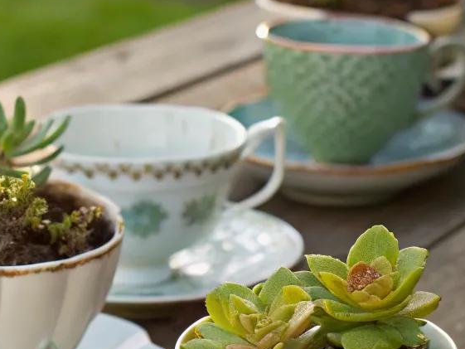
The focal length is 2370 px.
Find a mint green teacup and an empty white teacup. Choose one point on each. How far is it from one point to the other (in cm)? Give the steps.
Mint green teacup: at (356, 80), depth ≈ 122.9 cm
Empty white teacup: at (165, 173), depth ≈ 106.9 cm
Offset in the image plane ≈ 11.2 cm
Depth offset = 122.9 − 106.9 = 16.0 cm
Total distance = √(offset in the image plane² + depth offset²) = √(11.2² + 16.0²) = 19.5 cm
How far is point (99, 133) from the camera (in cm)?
114.2
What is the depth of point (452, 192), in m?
1.274
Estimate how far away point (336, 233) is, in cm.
119.9
